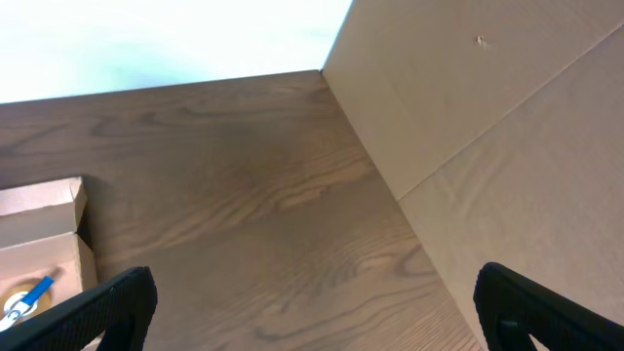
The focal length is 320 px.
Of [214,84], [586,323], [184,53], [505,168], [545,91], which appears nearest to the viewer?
[586,323]

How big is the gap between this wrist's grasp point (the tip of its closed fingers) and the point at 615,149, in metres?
0.47

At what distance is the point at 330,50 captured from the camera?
2.724 feet

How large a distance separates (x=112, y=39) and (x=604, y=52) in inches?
28.49

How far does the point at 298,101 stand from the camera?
2.636 feet

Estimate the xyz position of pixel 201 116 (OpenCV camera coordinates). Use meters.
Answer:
(-0.235, -0.126, 0.690)

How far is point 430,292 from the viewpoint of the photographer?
65.9cm

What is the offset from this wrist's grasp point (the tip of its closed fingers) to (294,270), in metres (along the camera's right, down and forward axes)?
(-0.026, 0.145, 0.496)

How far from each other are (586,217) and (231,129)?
2.071 feet

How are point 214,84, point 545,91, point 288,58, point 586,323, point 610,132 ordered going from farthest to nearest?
point 288,58 → point 214,84 → point 545,91 → point 610,132 → point 586,323

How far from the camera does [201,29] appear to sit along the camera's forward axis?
616 millimetres

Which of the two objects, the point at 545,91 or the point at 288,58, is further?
the point at 288,58

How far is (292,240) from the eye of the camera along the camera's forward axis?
61.9cm

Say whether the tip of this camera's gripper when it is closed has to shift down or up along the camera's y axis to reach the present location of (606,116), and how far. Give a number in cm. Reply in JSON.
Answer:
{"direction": "up", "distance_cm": 10.4}

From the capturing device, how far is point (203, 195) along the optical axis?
60.6 cm

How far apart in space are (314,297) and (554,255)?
15.27 inches

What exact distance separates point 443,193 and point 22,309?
0.69 metres

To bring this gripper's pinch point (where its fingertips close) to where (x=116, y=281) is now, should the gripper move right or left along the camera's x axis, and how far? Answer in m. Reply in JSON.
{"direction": "left", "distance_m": 0.048}

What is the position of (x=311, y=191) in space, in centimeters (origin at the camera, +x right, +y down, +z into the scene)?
(0.5, 3.8, 68.7)

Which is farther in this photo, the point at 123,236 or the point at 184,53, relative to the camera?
the point at 184,53

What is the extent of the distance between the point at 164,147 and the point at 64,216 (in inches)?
8.42

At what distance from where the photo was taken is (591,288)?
0.43 metres

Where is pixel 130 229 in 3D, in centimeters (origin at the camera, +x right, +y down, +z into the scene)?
(-30.4, 9.4, 53.5)

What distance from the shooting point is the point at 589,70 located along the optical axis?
0.38 m

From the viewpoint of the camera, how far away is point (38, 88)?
576mm

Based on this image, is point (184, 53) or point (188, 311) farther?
point (184, 53)

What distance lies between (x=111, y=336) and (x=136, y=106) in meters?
0.67
